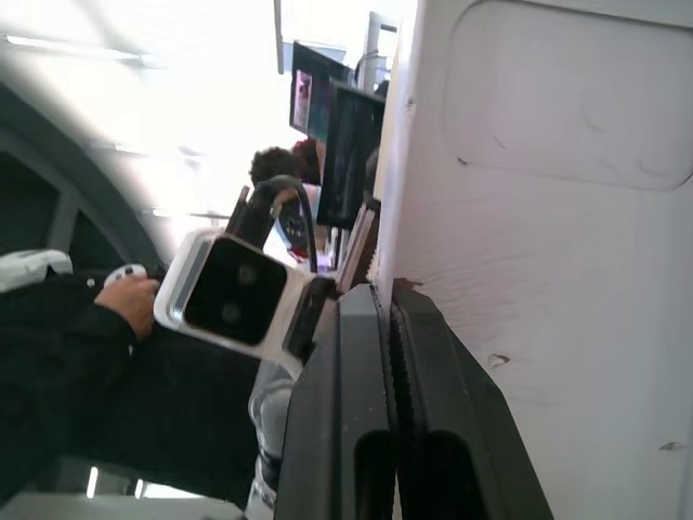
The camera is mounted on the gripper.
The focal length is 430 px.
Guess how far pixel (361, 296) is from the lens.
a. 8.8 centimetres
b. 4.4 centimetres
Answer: a
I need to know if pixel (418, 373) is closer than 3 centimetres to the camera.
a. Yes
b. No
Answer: b
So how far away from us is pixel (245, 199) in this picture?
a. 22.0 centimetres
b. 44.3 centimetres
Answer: a
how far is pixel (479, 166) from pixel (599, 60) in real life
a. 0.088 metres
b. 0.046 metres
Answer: b
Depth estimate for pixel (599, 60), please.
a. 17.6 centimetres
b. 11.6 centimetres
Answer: b
